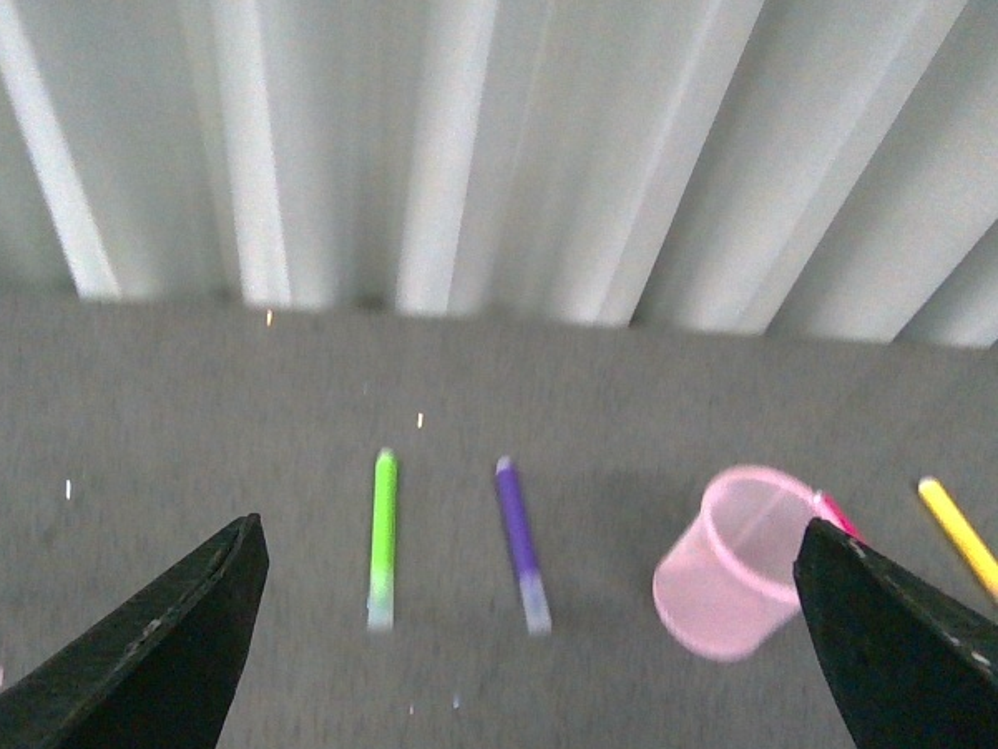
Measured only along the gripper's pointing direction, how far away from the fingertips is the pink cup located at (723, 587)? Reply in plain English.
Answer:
Moving straight along its axis, the tool tip reaches the level of the pink cup located at (723, 587) after 20.1 centimetres.
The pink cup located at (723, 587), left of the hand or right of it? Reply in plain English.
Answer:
To grasp the pink cup located at (723, 587), the jaws have to slide right.
